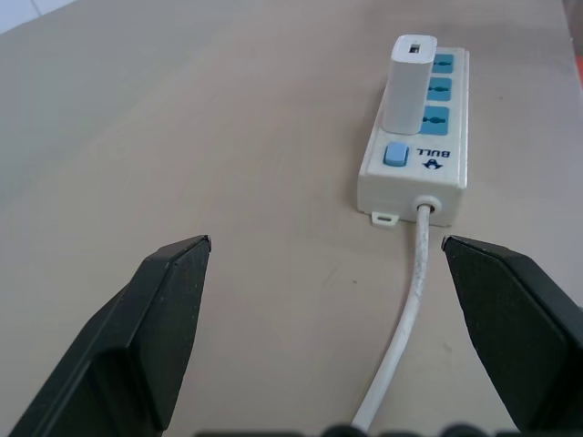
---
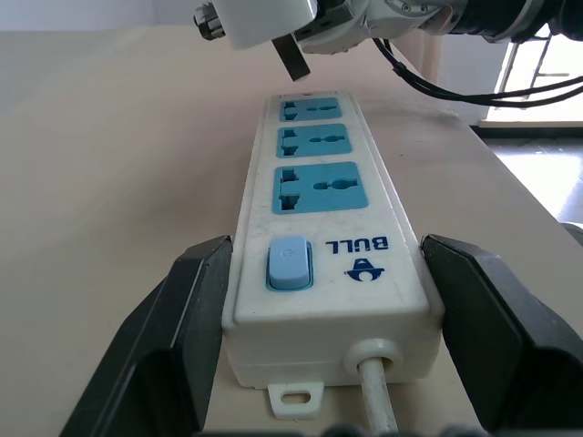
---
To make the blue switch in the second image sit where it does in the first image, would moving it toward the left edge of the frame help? no
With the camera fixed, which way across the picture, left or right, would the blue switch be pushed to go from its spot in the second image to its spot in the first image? right
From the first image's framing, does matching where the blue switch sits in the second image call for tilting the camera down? no
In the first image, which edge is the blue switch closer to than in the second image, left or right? right
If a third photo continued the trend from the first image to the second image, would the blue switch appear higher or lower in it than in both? lower
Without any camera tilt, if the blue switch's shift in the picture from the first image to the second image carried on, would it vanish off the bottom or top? bottom
